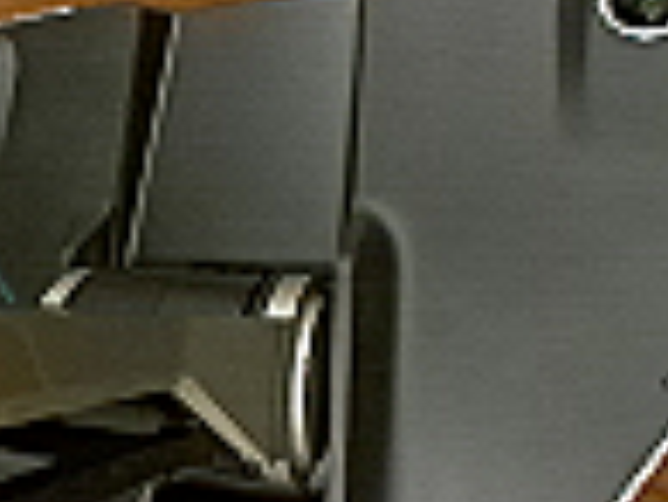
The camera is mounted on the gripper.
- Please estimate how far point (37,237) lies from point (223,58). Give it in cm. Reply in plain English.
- The straight-line distance between point (37,237) and point (223,58) is 21.3 cm.
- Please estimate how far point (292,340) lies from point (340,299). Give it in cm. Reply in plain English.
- The straight-line distance between point (292,340) and point (340,299) is 5.7 cm.
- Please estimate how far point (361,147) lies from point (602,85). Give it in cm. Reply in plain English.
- The straight-line distance between point (361,147) and point (602,85) is 15.0 cm.
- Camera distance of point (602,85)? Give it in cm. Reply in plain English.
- The depth of point (602,85) is 40.6 cm.
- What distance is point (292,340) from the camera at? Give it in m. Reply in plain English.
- The camera sees point (292,340) at a depth of 0.332 m.
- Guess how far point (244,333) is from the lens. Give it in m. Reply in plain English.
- The estimated depth of point (244,333) from the camera is 0.303 m.
